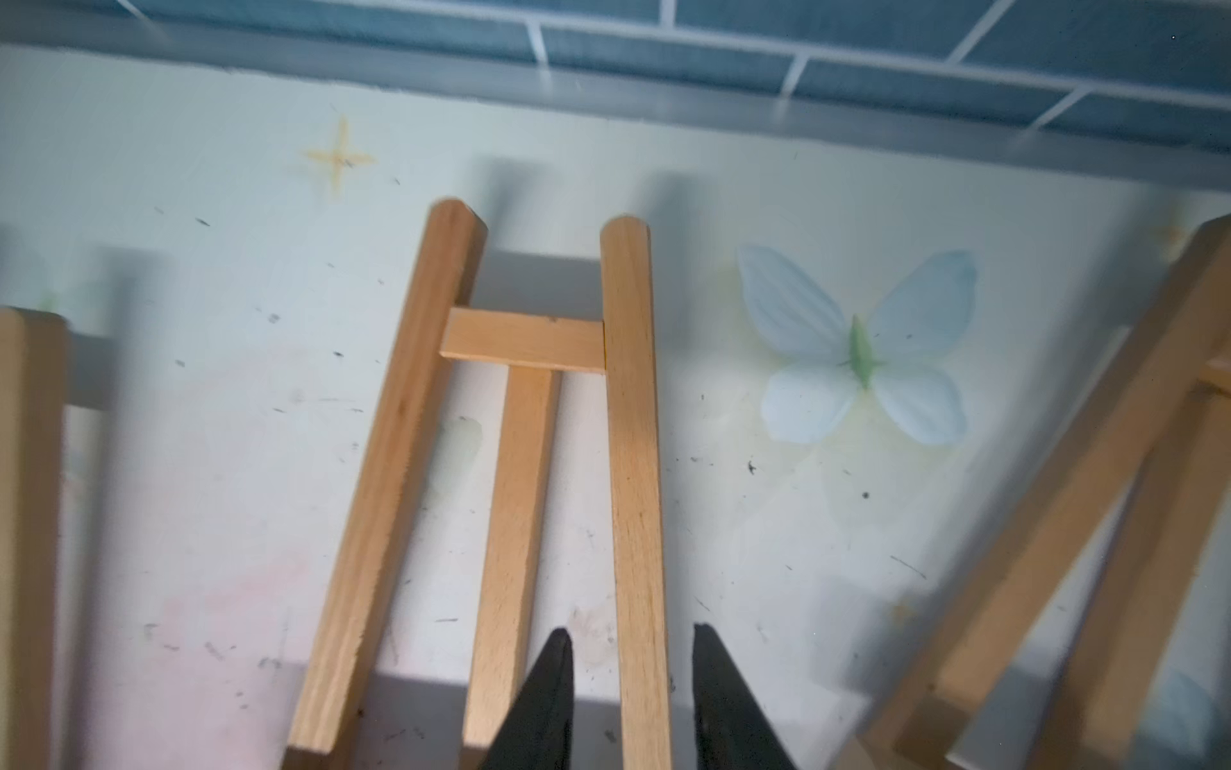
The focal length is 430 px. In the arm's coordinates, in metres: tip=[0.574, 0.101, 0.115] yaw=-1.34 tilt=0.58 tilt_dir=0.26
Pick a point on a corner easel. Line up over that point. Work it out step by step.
Corner easel: at (446, 332)
Spot straight below the gripper: (627, 569)
Offset right in the picture: about -0.071 m
Offset up in the picture: about 0.082 m
Picture right, in the arm's axes = (cos(yaw), sin(yaw)) = (cos(-1.34), sin(-1.34)) = (0.229, -0.973)
Picture up, in the arm's axes = (-sin(yaw), cos(yaw)) = (0.973, 0.229)
Move = offset right * picture right + offset up * picture up = -0.071 * (0.229, -0.973) + 0.082 * (0.973, 0.229) = (0.064, 0.088) m
New position = tip + move = (0.574, 0.101) + (0.064, 0.088) = (0.638, 0.189) m
Distance to move = sqrt(0.064^2 + 0.088^2) = 0.109 m
Lined up to begin with (within 0.02 m)? 0.109 >= 0.02, so no
